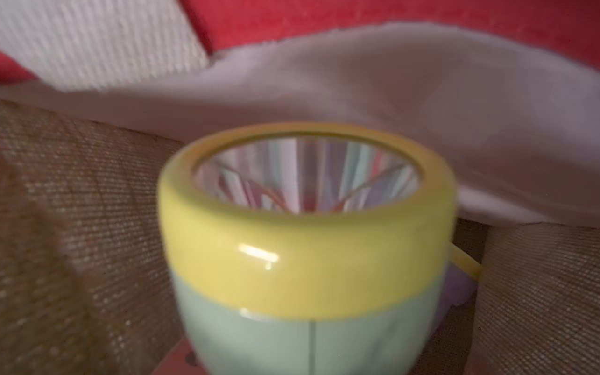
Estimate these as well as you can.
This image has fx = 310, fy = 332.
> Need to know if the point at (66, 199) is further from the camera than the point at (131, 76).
Yes
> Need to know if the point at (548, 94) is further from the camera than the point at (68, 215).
No
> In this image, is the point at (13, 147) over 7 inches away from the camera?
No
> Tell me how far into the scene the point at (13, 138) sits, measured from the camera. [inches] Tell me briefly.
Maybe 3.1 inches.
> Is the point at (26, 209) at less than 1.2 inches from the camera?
No
